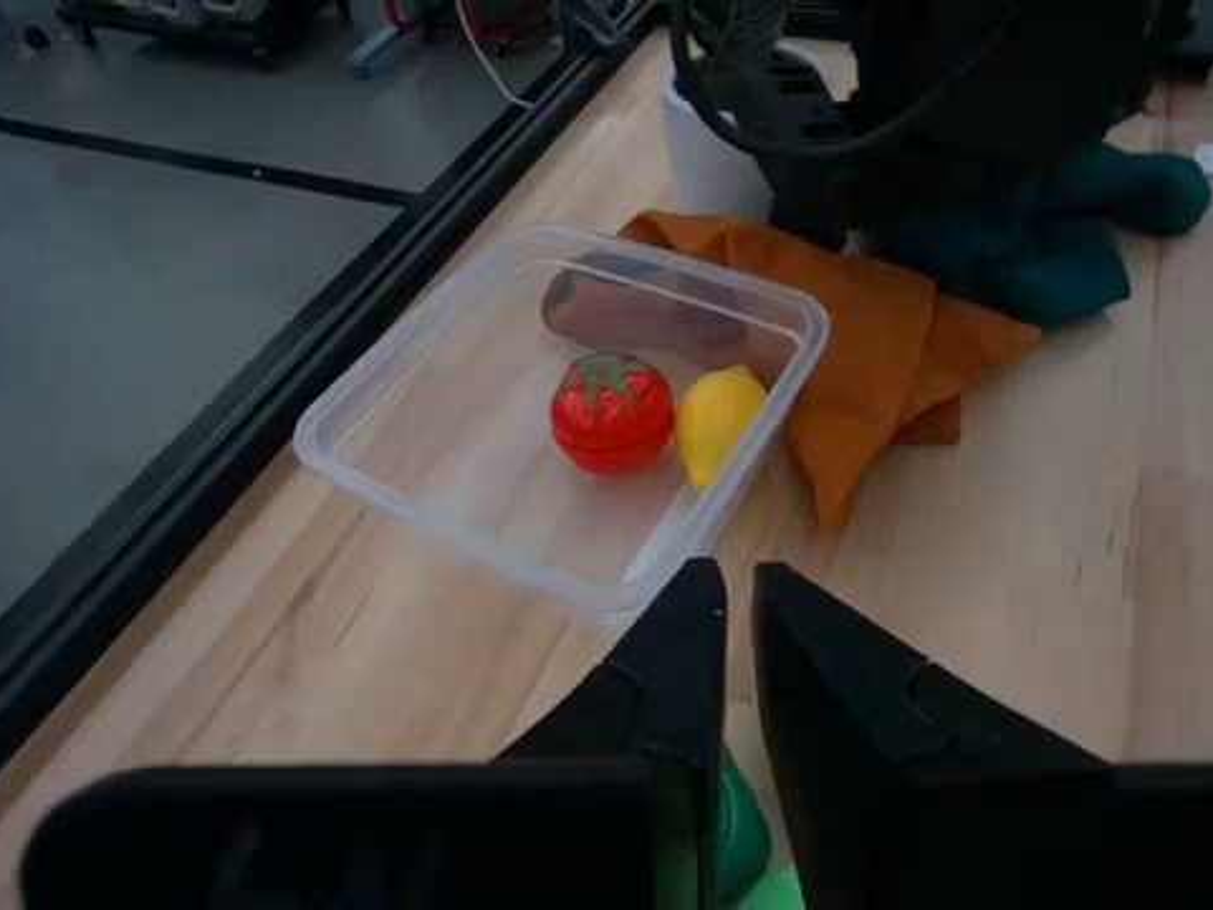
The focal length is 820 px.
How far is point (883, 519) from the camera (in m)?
0.352
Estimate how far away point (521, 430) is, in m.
0.402
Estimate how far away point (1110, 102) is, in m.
0.237
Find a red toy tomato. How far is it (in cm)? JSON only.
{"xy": [615, 400], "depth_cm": 34.0}
